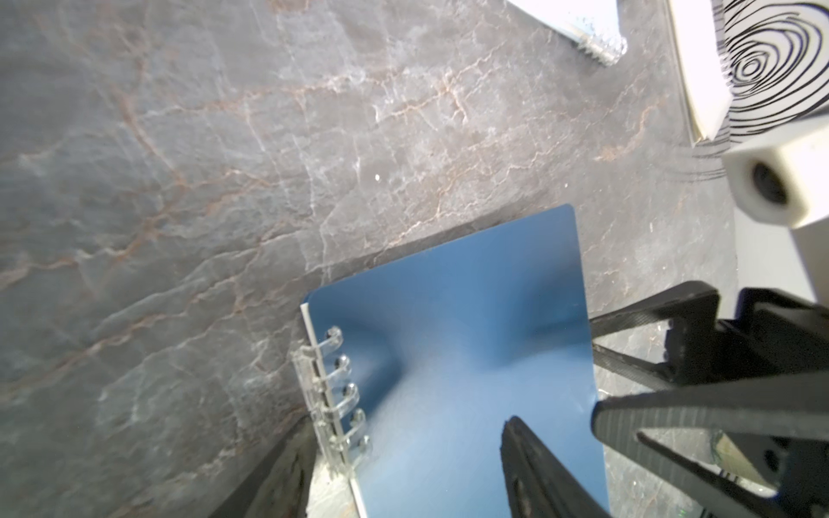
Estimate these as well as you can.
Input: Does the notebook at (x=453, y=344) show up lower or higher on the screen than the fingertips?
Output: In the photo, the notebook at (x=453, y=344) appears higher than the fingertips.
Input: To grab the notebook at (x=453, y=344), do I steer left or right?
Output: The notebook at (x=453, y=344) is positioned to the gripper's right.
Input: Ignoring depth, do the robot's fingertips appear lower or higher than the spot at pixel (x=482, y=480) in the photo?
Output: In the photo, the robot's fingertips appear higher than the spot at pixel (x=482, y=480).
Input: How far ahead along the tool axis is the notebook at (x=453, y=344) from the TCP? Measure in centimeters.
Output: Ignoring sideways offset, the notebook at (x=453, y=344) is ahead of the fingertips along the gripper's pointing direction by 3.6 cm.
